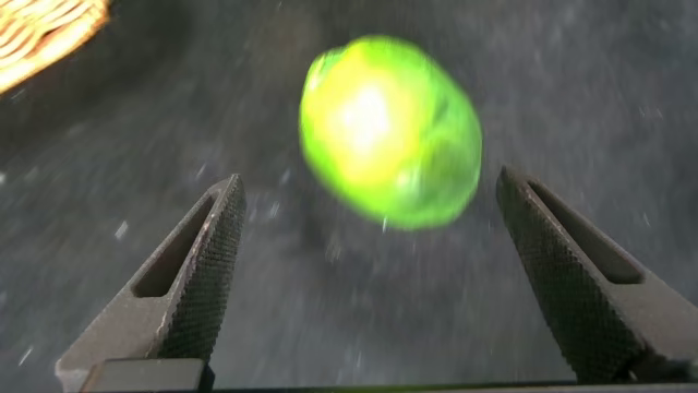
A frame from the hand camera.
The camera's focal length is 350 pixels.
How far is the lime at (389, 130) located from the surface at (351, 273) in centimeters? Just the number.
9.2
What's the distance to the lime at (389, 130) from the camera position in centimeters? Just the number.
11.8
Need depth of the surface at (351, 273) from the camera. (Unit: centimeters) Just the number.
18.5
